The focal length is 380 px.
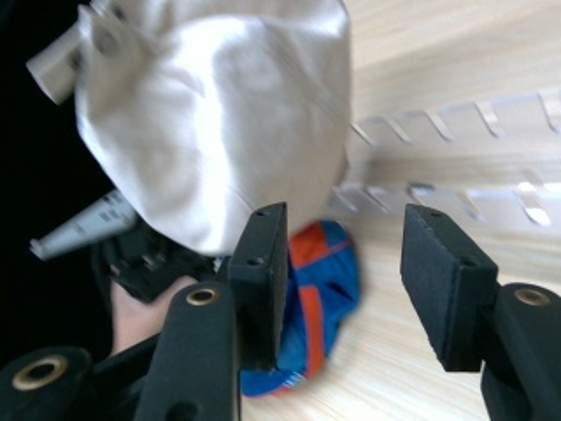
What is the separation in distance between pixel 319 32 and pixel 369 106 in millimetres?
209

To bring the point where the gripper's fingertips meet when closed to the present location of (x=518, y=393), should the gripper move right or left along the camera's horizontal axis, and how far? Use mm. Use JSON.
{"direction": "right", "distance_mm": 22}

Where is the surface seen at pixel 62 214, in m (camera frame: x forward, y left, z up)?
(1.098, 0.596, -0.012)

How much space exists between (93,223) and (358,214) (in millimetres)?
229

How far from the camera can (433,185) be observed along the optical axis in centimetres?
31.5

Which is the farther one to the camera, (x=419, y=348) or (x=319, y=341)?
(x=319, y=341)

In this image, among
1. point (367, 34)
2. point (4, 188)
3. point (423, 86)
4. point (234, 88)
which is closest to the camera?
point (234, 88)

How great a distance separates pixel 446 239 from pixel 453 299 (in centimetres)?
1.3

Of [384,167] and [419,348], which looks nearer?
[419,348]

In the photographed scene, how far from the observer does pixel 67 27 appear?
42.13 inches

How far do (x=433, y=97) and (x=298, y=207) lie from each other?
0.648ft

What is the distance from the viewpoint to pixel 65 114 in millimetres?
1085

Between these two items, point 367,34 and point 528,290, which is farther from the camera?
point 367,34

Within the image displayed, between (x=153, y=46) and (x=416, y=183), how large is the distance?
23.2 centimetres

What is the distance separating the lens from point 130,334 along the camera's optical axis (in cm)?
32.2

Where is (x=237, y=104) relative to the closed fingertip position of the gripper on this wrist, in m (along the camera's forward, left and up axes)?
(0.104, 0.042, 0.066)

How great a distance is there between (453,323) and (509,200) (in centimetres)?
22.7

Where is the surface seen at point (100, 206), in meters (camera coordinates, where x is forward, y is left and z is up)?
(0.327, 0.147, 0.004)

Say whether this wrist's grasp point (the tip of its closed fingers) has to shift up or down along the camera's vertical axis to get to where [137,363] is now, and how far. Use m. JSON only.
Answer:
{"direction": "down", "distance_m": 0.019}

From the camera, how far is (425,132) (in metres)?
0.34

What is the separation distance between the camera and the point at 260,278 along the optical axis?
0.233 feet

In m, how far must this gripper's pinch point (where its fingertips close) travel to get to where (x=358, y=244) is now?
0.26

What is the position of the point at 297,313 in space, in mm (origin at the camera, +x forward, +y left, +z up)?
(366, -17, -98)

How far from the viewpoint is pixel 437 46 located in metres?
0.37

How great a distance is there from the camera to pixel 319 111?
239 millimetres

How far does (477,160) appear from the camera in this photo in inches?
11.47

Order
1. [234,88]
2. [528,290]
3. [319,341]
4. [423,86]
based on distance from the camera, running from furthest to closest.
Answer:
[423,86] > [319,341] > [234,88] > [528,290]
